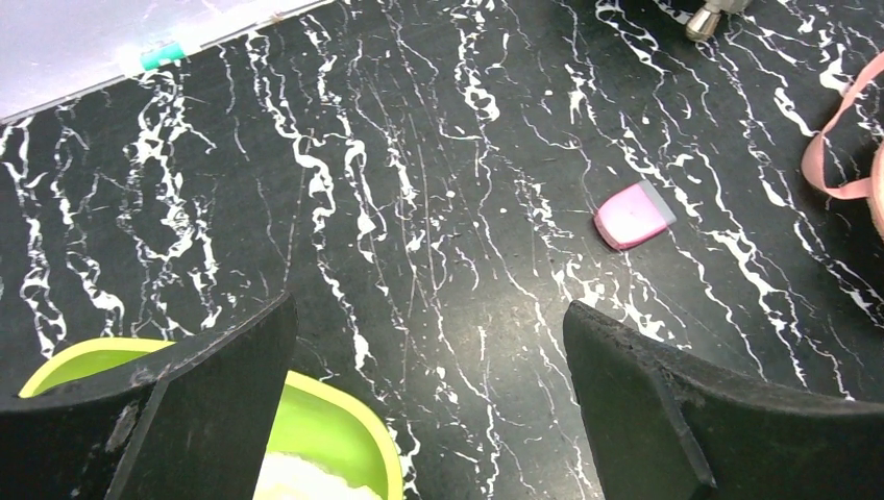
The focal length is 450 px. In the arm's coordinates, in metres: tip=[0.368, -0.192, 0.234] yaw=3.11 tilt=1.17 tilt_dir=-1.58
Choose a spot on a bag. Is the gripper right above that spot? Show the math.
Bag: pixel (866, 188)
Going straight down, the gripper lands at: (452, 357)
Offset right in the image ≈ 0.315 m
Offset up in the image ≈ 0.120 m
Image right, in the arm's axes = (cos(yaw), sin(yaw)) = (cos(3.11), sin(3.11)) = (-1.000, 0.032)
Image up, in the arm's axes = (-sin(yaw), cos(yaw)) = (-0.032, -1.000)
Move = offset right × image right + offset up × image up = 0.315 × (-1.000, 0.032) + 0.120 × (-0.032, -1.000) = (-0.319, -0.110) m
Goal = tip + move = (0.368, -0.192) + (-0.319, -0.110) = (0.049, -0.302) m
Length of the move = √((-0.319)² + (-0.110)²) = 0.337 m
Lined up (within 0.02 m)? 0.337 ≥ 0.02, so no
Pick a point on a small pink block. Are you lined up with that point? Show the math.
Small pink block: pixel (634, 218)
Going straight down, the gripper lands at: (452, 357)
Offset right in the image ≈ 0.148 m
Offset up in the image ≈ 0.107 m
Image right, in the arm's axes = (cos(yaw), sin(yaw)) = (cos(3.11), sin(3.11)) = (-1.000, 0.032)
Image up, in the arm's axes = (-sin(yaw), cos(yaw)) = (-0.032, -1.000)
Move = offset right × image right + offset up × image up = 0.148 × (-1.000, 0.032) + 0.107 × (-0.032, -1.000) = (-0.151, -0.102) m
Goal = tip + move = (0.368, -0.192) + (-0.151, -0.102) = (0.217, -0.294) m
Length of the move = √((-0.151)² + (-0.102)²) = 0.182 m
Lined up (within 0.02 m)? 0.182 ≥ 0.02, so no
